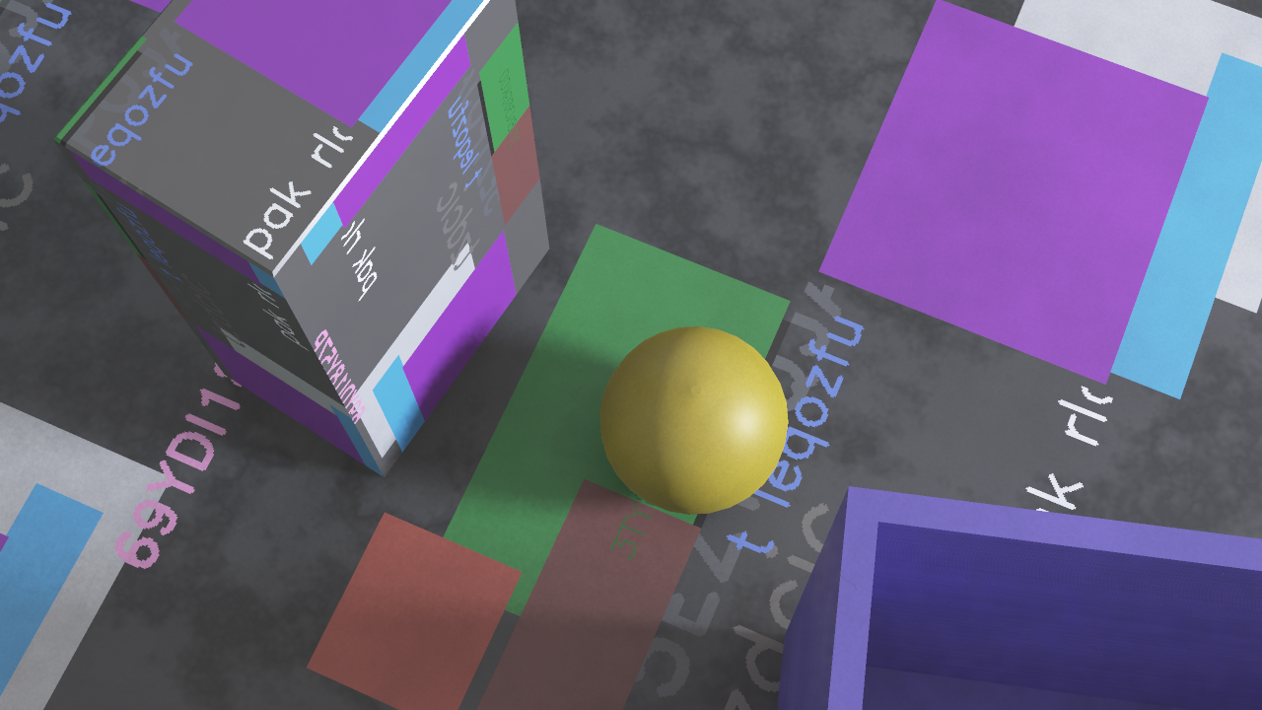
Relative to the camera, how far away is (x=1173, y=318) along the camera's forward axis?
0.54 m

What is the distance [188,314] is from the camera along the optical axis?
0.47 meters

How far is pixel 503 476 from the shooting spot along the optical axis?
1.708 ft

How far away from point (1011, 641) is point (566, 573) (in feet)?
0.47

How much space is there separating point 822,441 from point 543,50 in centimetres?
17.0

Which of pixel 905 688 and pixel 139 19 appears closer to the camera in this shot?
pixel 905 688

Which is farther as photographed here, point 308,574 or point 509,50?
point 308,574

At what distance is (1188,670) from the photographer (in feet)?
1.44

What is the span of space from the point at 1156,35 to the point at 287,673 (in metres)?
0.36

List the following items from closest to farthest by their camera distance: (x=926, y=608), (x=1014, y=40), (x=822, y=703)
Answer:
(x=822, y=703), (x=926, y=608), (x=1014, y=40)

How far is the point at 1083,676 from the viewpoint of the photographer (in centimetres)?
46.6

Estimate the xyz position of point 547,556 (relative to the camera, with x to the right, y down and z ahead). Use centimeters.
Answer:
(-2.6, 6.3, 51.2)

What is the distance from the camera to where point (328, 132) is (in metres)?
0.38

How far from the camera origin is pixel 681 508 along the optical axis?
48.5cm

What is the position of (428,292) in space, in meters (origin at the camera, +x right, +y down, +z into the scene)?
(-0.057, -0.018, 0.463)

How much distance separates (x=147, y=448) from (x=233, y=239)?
17.8cm

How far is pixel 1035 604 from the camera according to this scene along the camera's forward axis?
0.39 m

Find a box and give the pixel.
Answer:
[325, 194]
